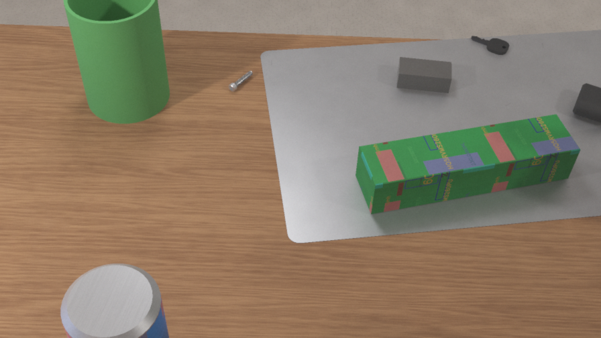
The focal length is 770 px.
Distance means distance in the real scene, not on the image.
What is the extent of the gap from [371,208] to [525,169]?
0.132 meters

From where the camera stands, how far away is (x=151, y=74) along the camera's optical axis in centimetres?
66.2

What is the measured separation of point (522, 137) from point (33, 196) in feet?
1.332

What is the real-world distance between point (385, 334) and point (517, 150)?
0.632 ft

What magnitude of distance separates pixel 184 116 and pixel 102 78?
83 millimetres

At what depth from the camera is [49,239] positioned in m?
0.600

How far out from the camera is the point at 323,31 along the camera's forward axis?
180.3cm

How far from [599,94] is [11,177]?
52.7cm

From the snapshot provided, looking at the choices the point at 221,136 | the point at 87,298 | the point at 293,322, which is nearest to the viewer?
the point at 87,298

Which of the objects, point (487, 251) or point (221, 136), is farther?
point (221, 136)

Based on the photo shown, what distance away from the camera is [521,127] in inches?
25.38

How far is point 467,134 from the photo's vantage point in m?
0.637

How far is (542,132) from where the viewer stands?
2.103 ft

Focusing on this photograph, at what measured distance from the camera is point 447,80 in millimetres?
715

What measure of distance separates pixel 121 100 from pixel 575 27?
4.785 feet

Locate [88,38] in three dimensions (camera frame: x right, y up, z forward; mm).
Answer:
(-172, 106, 620)

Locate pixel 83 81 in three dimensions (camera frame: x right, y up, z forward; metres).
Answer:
(-0.191, 0.077, 0.675)

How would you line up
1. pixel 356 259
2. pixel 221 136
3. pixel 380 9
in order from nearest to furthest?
pixel 356 259 → pixel 221 136 → pixel 380 9

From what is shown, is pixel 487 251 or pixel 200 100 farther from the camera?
pixel 200 100

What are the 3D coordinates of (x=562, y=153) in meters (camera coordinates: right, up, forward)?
(0.215, 0.012, 0.628)

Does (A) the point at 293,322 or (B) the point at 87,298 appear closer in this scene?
(B) the point at 87,298

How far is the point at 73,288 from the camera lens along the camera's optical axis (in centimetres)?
41.3

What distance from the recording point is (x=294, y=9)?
6.096 feet
